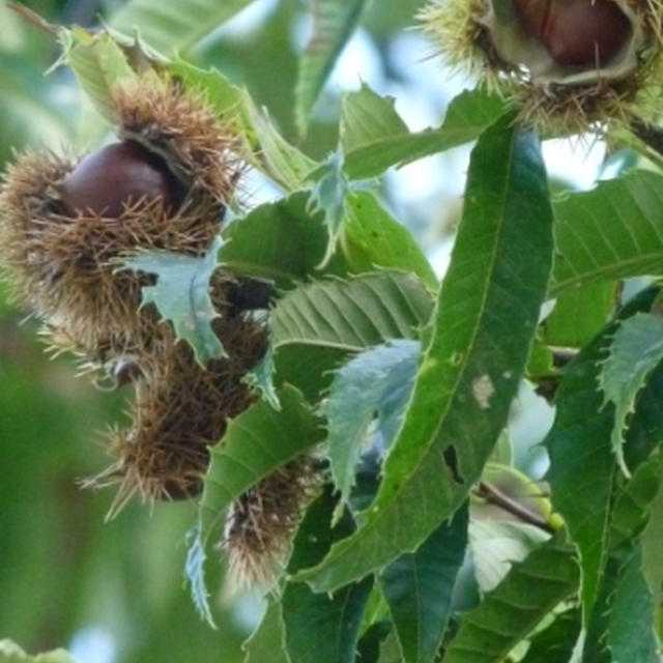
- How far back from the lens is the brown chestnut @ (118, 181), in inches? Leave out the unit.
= 26.9
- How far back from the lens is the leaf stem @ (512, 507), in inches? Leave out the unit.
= 28.3
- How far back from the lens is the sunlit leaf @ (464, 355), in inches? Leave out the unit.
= 24.5
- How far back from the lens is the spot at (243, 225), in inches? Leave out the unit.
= 25.8
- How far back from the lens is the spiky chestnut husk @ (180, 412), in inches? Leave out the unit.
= 26.3
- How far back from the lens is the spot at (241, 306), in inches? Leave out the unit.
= 26.2
